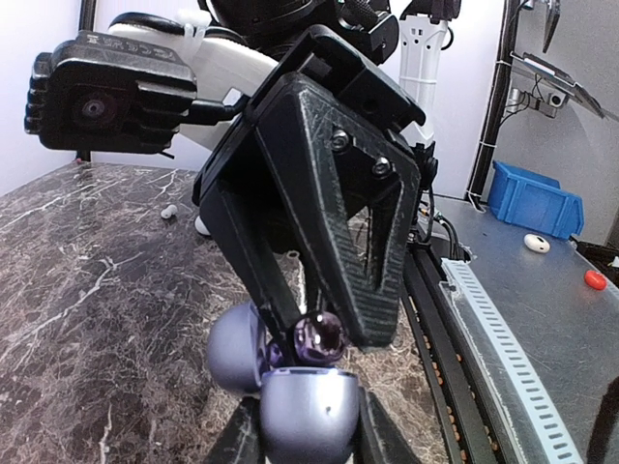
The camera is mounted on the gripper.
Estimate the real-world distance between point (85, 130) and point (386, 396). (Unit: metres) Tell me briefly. I get 0.256 m.
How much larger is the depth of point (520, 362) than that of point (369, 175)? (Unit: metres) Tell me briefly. 0.148 m behind.
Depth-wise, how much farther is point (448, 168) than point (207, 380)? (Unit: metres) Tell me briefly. The gap is 0.515 m.
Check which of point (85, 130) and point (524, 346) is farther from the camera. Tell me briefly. Point (524, 346) lies farther out.
